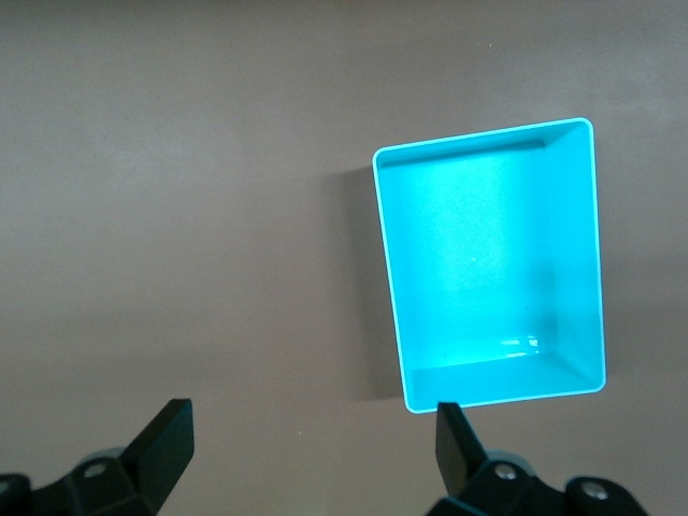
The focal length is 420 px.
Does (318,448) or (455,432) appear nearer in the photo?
(455,432)

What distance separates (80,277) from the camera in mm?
605

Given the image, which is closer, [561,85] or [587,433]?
[561,85]

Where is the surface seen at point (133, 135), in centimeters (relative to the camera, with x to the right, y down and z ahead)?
(-29.4, -17.1, 57.1)

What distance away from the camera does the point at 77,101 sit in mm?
566

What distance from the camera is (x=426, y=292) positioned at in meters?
0.59

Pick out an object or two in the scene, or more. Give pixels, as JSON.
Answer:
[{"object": "bin", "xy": [393, 247]}]

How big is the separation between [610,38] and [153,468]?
66.4cm

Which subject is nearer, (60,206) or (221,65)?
(221,65)

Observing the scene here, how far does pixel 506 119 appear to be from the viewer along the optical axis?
54.8 cm

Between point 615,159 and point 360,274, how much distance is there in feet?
1.23

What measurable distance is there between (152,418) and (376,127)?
547mm

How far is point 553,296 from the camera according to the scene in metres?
0.58

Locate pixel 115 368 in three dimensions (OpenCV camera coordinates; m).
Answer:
(-0.350, 0.164, 0.625)

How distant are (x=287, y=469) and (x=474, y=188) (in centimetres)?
50.3

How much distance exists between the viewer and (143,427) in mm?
638

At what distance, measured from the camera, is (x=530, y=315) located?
0.59 metres

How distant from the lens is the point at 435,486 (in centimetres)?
63.4
